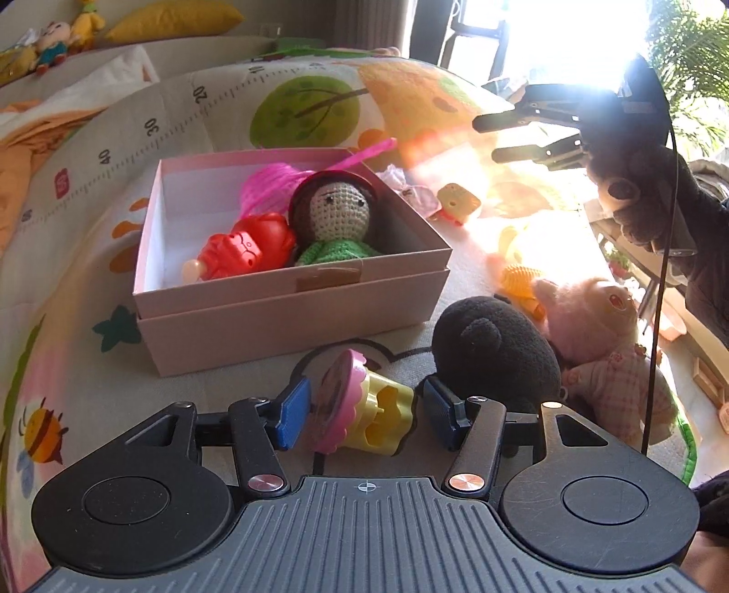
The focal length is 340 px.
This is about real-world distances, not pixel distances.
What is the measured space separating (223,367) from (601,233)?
1.310m

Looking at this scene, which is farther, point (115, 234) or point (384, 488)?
point (115, 234)

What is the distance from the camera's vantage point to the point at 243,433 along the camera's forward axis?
0.080 metres

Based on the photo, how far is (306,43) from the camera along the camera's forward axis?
0.745m

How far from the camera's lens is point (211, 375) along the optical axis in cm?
19.4

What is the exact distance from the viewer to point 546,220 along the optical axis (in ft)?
1.396

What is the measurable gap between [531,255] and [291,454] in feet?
1.160

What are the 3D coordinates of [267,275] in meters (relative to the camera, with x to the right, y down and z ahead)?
(-0.050, -0.013, 0.171)

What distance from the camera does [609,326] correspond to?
0.211m

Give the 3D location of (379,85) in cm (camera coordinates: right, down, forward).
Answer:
(2.1, -32.1, 43.6)

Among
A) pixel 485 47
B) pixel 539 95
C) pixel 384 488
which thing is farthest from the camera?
pixel 485 47

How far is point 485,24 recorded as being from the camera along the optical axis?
2.037 meters

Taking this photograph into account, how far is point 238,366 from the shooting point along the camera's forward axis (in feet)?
0.668

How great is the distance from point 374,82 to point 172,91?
34.0cm

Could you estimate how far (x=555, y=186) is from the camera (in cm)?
44.7

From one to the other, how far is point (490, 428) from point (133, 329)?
0.232m

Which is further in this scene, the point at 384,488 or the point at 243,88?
the point at 243,88

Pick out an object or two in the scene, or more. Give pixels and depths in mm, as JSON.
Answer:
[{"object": "pink-and-yellow cupcake toy", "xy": [365, 411], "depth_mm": 124}, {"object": "play mat", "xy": [205, 105], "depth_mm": 429}, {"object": "yellow-orange block toy", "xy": [458, 201], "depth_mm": 392}, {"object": "pink plush doll", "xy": [602, 329], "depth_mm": 213}]
